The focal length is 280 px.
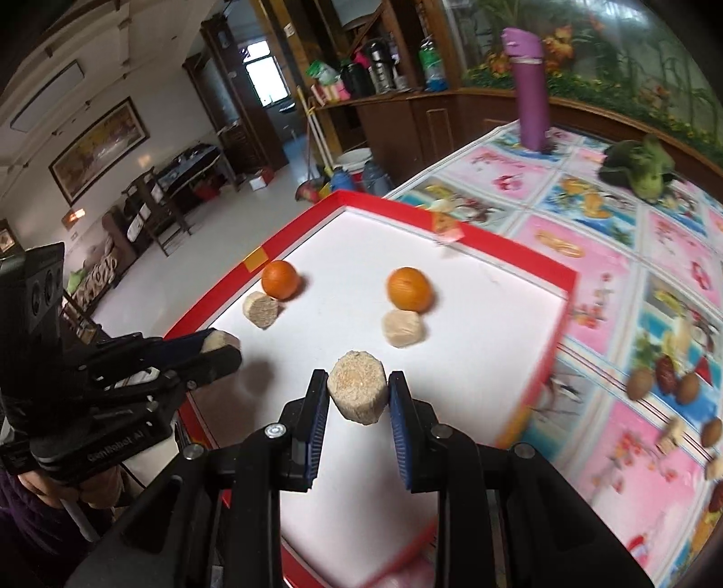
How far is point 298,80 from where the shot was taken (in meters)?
1.49

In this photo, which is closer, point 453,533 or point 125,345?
point 453,533

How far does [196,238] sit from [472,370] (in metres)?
3.07

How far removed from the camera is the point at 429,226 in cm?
23.6

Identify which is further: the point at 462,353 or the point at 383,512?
the point at 462,353

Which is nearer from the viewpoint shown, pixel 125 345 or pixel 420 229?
pixel 125 345

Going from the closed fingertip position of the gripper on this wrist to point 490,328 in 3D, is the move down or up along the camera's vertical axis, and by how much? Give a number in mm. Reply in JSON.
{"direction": "up", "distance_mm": 21}

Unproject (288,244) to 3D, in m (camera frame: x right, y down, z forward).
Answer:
(-0.072, -0.064, 0.278)

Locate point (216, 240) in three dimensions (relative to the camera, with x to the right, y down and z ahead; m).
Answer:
(-1.309, -0.603, 2.282)

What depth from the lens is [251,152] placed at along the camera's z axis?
312.9 cm

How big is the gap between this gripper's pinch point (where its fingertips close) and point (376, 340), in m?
0.06

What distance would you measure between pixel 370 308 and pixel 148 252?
4019 millimetres

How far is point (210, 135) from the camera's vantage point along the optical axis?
3.58m

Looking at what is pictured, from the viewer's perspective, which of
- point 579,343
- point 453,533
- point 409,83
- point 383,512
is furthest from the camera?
point 409,83

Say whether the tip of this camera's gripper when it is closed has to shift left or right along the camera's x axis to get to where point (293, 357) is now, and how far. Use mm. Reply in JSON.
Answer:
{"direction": "left", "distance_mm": 49}

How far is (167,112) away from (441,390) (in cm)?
520.3

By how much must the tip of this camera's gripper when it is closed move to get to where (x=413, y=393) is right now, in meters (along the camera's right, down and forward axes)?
(0.032, 0.016, 0.030)

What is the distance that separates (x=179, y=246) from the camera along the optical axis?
8.506ft

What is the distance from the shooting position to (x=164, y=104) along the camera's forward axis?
8.996 feet

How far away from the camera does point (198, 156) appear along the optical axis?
105.70 inches

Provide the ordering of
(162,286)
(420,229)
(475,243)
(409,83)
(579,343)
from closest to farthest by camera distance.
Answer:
(579,343) < (475,243) < (420,229) < (409,83) < (162,286)

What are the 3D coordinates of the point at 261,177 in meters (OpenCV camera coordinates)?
(-1.116, -1.482, 2.830)

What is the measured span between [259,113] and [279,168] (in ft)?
2.63

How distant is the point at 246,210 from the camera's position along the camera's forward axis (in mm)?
2509

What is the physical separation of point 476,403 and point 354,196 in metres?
0.24

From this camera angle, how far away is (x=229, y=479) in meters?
0.06

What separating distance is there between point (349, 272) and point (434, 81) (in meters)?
1.35
